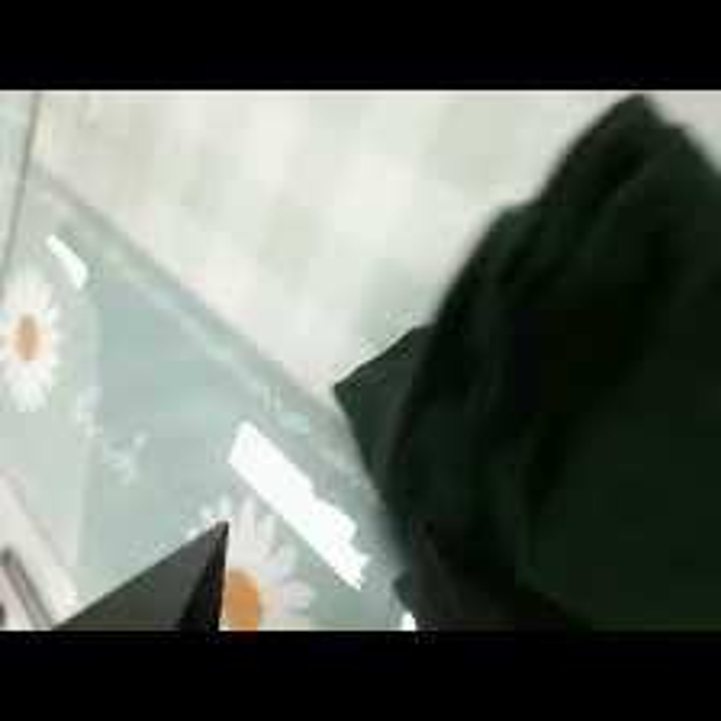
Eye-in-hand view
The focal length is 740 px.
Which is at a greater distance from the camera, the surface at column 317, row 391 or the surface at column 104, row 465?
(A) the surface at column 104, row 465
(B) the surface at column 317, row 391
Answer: (A) the surface at column 104, row 465
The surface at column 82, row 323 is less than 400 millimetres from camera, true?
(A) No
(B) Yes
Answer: (A) No
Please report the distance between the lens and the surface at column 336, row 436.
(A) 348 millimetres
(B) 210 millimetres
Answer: (A) 348 millimetres
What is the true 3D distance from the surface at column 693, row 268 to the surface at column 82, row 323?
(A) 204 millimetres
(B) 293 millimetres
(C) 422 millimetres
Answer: (C) 422 millimetres
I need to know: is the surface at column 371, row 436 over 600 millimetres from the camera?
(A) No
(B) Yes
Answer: (A) No
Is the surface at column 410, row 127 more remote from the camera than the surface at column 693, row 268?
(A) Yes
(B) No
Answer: (A) Yes
